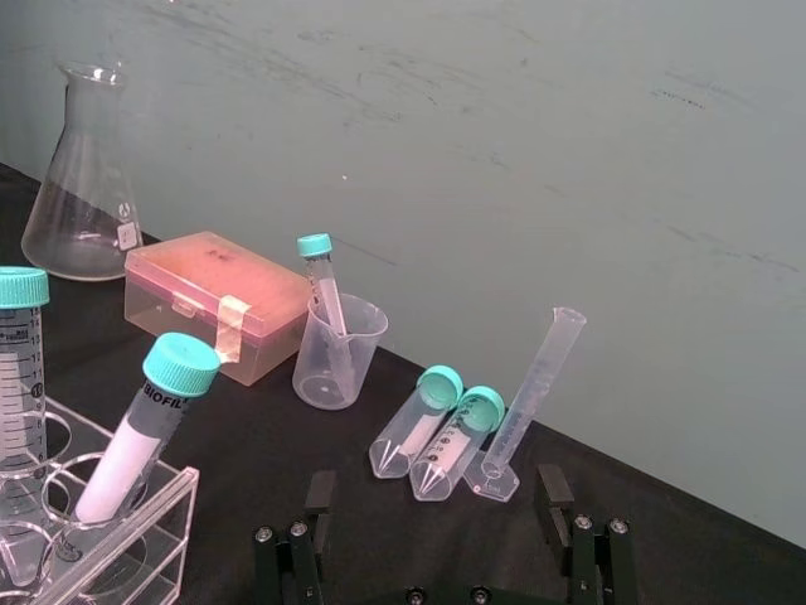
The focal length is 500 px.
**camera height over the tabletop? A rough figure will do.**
The camera is 225 mm above the tabletop.

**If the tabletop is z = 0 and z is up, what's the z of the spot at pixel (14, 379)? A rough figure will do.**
The spot at pixel (14, 379) is 88 mm above the tabletop.

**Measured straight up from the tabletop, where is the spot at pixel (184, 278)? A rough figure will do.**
The spot at pixel (184, 278) is 56 mm above the tabletop.

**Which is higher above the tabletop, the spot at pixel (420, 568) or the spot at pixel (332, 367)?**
The one that's higher is the spot at pixel (332, 367).

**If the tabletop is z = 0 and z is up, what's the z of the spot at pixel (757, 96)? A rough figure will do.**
The spot at pixel (757, 96) is 311 mm above the tabletop.

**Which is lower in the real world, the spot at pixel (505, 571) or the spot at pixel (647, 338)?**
Of the spot at pixel (505, 571) and the spot at pixel (647, 338), the spot at pixel (505, 571) is lower.

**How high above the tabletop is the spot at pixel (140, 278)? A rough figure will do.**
The spot at pixel (140, 278) is 45 mm above the tabletop.

